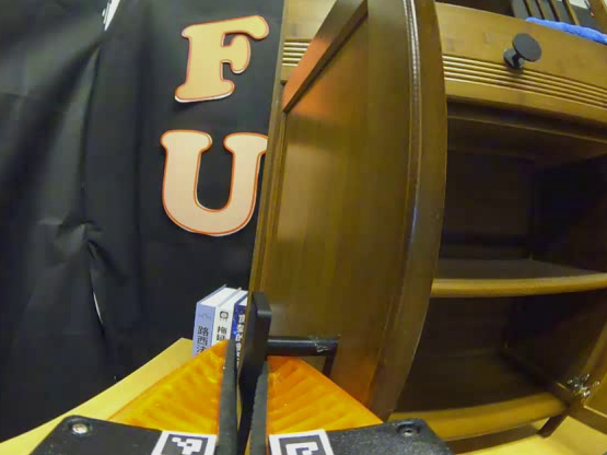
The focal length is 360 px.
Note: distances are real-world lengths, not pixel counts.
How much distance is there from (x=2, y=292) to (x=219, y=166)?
2.367 feet

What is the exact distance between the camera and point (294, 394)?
9.9cm

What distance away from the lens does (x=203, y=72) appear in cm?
87.3

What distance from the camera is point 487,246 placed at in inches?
27.82

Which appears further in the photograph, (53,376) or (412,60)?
(53,376)

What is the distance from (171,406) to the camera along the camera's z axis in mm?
83

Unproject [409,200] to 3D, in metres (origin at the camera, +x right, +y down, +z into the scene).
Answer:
(0.035, -0.009, 0.111)

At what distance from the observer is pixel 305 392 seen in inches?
3.97

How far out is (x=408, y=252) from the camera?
0.362 feet

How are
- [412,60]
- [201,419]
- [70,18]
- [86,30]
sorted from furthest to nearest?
[86,30], [70,18], [412,60], [201,419]

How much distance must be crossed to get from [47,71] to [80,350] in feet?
3.194

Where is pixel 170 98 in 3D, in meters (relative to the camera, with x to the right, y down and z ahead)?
(-0.389, -0.423, 0.906)

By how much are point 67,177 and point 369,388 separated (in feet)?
3.437

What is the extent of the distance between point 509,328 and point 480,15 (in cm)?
74.8

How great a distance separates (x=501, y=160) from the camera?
0.674m

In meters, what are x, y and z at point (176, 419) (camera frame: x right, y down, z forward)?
(-0.031, 0.061, 0.077)

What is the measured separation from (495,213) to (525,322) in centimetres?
29.5

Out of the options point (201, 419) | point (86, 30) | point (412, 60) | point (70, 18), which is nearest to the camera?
point (201, 419)

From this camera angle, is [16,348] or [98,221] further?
[98,221]

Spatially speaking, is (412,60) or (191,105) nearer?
(412,60)

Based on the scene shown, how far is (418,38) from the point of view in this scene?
107 millimetres

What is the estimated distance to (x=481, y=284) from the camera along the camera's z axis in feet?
1.256

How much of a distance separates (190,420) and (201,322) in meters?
0.542
